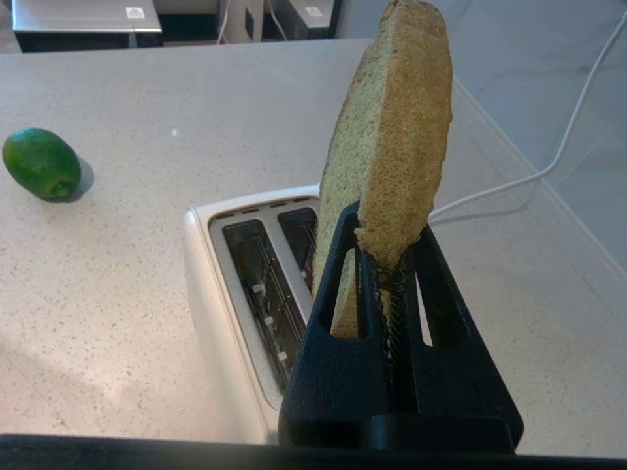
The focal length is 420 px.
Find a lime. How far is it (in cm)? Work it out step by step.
Pixel: (42, 162)
Endpoints: (25, 188), (62, 139)
Size in the image = sqrt((62 - 25)^2 + (188 - 139)^2) = 61 px
Actual size ≈ 6.4 cm
Depth = focal length * actual size / size in the image = 420 * 6.4 / 61 = 44.1 cm
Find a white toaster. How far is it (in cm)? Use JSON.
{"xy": [227, 273], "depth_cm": 28.3}
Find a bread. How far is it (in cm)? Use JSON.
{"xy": [386, 136], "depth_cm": 8.7}
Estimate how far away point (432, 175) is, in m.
0.090
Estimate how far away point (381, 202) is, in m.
0.091
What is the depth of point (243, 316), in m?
0.268
